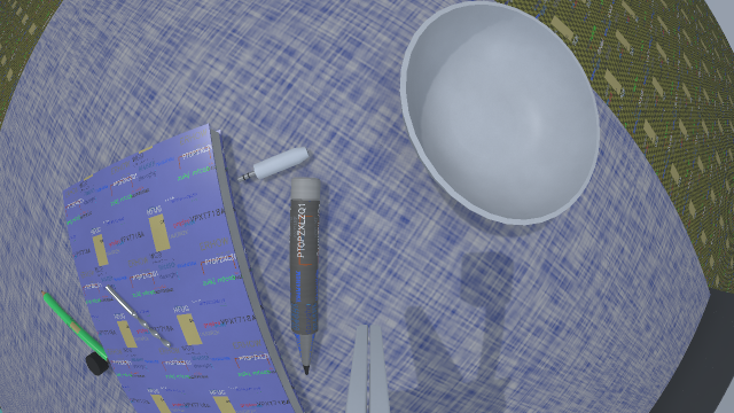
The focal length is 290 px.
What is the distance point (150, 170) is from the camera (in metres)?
0.158

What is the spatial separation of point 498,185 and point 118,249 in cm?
27.3

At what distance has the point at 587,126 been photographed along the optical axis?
0.495 ft

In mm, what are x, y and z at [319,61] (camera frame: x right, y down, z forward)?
(-33, -99, 181)

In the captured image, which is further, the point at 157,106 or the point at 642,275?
the point at 642,275

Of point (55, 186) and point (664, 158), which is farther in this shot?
point (664, 158)

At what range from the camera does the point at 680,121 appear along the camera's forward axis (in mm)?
990

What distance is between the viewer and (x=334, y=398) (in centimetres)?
18.9

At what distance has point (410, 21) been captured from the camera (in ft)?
0.603

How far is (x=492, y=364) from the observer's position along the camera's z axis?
0.642 ft

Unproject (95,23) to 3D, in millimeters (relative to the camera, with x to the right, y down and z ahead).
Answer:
(-282, -190, 165)

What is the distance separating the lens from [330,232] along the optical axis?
18.5 centimetres

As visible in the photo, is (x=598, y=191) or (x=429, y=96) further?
(x=598, y=191)

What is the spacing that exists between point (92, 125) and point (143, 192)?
112 millimetres

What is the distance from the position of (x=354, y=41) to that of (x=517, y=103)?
125 mm

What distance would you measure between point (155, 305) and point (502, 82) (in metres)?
0.297

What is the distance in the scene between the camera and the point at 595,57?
0.937m
